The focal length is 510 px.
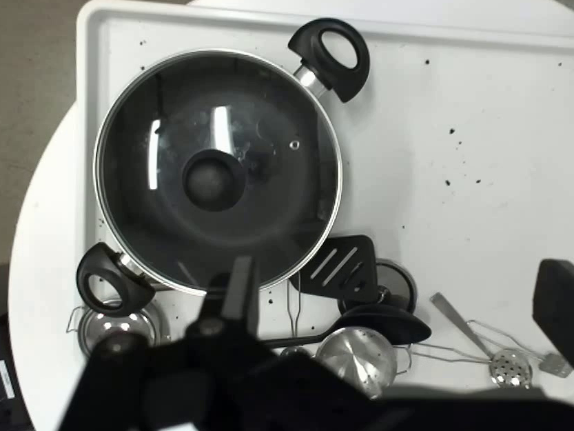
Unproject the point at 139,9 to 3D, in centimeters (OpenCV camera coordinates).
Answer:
(-16.5, -23.1, 57.4)

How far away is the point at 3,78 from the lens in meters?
1.401

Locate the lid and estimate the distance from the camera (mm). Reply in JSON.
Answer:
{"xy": [271, 224], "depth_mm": 567}

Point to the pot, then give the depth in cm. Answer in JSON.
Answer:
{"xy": [360, 67], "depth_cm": 46.7}

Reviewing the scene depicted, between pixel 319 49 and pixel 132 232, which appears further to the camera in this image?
pixel 132 232

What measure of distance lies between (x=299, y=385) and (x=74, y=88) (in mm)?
1474

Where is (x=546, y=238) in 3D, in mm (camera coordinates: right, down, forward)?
(305, 27, 587)

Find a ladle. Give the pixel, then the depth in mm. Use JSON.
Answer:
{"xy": [386, 322], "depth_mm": 580}

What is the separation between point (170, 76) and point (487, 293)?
43.9cm

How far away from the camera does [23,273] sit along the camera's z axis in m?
0.649

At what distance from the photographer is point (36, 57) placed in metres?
1.385

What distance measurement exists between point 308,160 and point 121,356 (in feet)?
1.501

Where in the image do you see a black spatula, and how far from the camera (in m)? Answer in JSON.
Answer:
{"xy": [341, 270], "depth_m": 0.568}

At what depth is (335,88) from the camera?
0.479m

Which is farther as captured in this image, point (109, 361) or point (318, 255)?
point (318, 255)

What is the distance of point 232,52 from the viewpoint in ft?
1.596

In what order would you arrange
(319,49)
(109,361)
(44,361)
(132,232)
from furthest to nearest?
(44,361) > (132,232) > (319,49) > (109,361)

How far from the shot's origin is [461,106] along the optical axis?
571mm

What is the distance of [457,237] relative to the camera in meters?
0.591

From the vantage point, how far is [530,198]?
1.906 ft

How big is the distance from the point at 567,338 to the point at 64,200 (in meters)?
0.607
